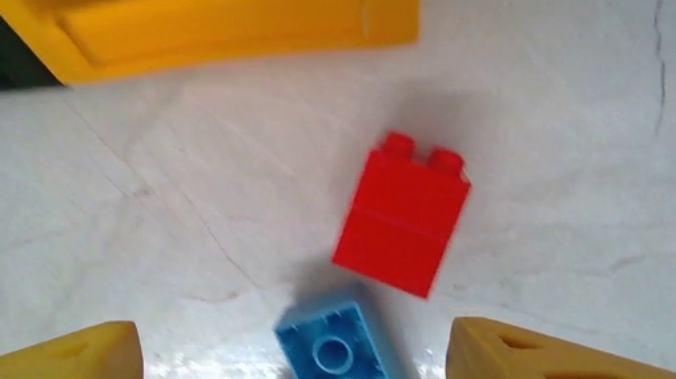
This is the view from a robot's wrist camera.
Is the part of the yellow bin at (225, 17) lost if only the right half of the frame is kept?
Yes.
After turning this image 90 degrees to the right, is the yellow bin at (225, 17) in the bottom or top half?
Top.
